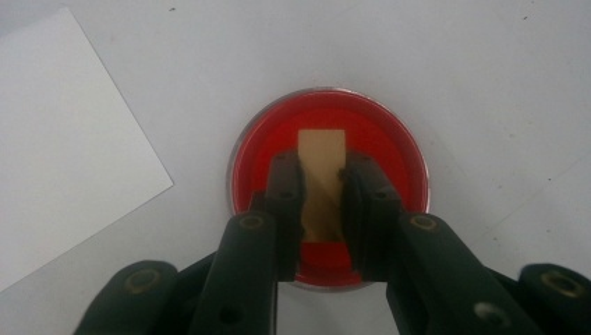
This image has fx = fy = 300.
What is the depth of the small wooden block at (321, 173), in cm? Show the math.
Actual size ≈ 3.4 cm
Edge pixels: (321, 130), (321, 240)
Apparent size = 240 − 130 = 110 px
Distance = focal length × actual size / apparent size = 300 × 3.4 / 110 = 9.3 cm
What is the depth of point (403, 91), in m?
0.139
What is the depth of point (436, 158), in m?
0.135
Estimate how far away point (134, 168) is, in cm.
12.8
